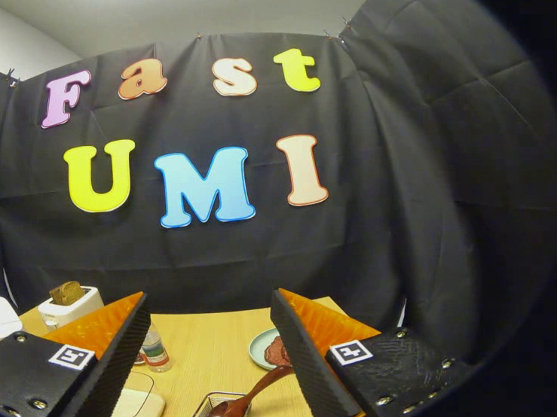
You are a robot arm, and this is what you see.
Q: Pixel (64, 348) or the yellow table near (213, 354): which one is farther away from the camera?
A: the yellow table near (213, 354)
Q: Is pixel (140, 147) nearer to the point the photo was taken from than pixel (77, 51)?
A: yes
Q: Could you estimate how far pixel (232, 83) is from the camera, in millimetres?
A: around 917 mm
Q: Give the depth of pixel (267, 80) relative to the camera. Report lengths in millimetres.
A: around 951 mm
